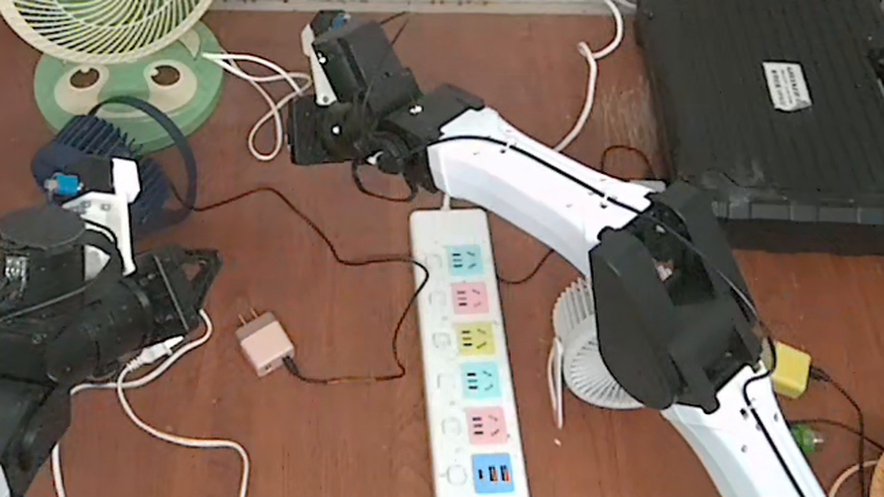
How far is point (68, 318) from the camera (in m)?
0.63
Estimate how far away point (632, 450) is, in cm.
88.7
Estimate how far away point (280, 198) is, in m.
1.01
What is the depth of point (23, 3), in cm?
92.1
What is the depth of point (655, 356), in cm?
62.0
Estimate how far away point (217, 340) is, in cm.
95.1
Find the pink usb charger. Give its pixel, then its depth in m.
(264, 338), 0.927 m
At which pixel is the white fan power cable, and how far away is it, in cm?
(257, 131), 110.7 cm
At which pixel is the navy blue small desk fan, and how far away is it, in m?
(83, 148), 0.936 m
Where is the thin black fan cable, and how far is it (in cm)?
(236, 198), 101.4 cm
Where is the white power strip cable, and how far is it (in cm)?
(602, 54), 118.2 cm
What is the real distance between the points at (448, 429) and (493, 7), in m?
0.57
